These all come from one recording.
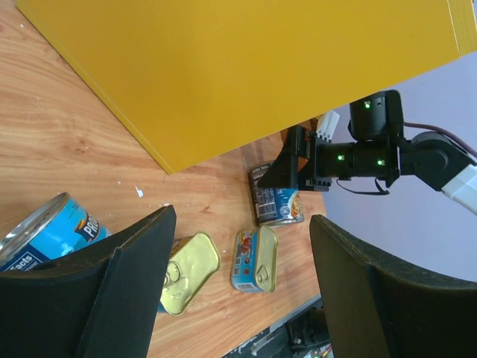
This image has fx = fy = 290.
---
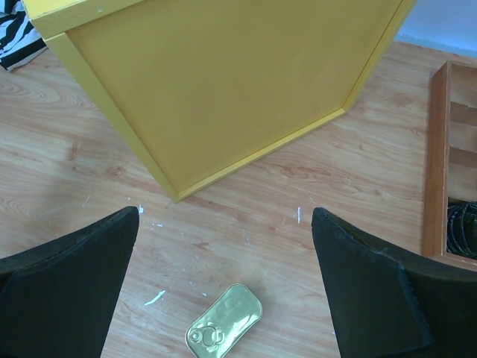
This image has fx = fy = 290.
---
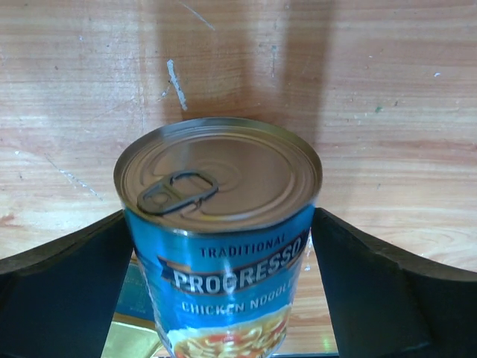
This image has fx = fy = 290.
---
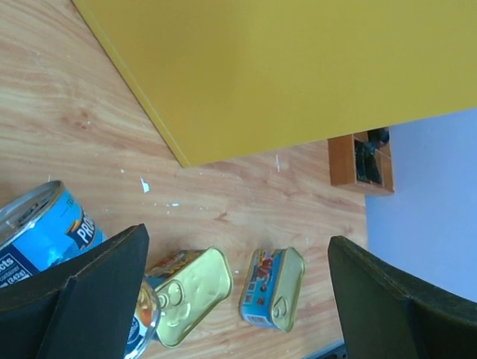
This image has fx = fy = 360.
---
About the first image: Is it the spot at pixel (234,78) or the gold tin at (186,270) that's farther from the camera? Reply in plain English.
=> That would be the gold tin at (186,270).
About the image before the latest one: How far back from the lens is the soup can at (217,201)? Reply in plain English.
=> That's 4.0 in.
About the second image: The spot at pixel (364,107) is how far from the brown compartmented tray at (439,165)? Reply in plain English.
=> Around 6.3 in.
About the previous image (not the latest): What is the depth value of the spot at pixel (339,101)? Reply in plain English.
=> It's 6.1 in away.
